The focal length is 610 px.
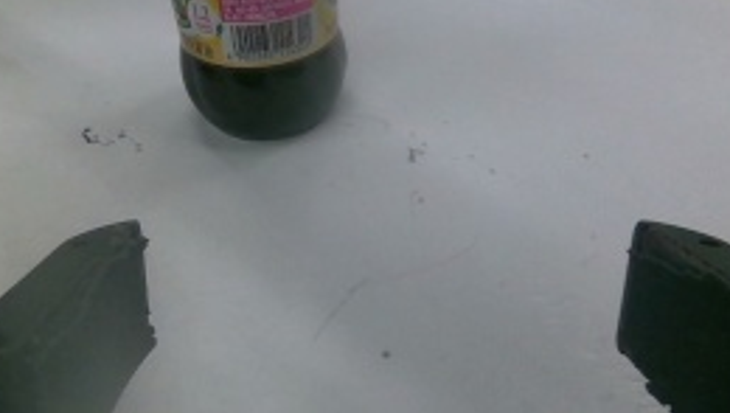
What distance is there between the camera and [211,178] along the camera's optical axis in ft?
0.735

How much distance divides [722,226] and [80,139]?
0.238 m

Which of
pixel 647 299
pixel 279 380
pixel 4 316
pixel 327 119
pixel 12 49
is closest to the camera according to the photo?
pixel 4 316

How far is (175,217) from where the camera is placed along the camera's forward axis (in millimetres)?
209

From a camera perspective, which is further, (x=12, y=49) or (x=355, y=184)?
(x=12, y=49)

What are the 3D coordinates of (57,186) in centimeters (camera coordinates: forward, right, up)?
(22.1, -11.5, 0.7)

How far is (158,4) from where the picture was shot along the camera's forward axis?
32.9 centimetres

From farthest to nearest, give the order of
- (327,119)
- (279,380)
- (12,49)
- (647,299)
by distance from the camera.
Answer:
(12,49)
(327,119)
(279,380)
(647,299)

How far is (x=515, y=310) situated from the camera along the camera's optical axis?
180 mm

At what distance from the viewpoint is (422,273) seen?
0.190 m

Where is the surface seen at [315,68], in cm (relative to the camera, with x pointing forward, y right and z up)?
(22.1, -1.8, 5.0)

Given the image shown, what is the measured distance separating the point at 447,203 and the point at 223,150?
89 mm

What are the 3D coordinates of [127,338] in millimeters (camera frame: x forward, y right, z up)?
(85, -34, -19)

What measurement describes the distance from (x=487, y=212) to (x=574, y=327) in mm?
50

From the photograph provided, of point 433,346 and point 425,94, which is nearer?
point 433,346

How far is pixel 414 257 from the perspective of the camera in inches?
7.69

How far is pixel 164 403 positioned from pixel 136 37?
20.8cm

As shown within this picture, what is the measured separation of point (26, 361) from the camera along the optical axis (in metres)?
0.061

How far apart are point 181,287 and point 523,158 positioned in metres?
0.131

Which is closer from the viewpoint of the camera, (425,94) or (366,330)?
(366,330)

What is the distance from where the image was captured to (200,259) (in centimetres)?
19.4

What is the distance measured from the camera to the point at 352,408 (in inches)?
6.21

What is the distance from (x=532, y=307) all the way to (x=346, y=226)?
0.064 meters
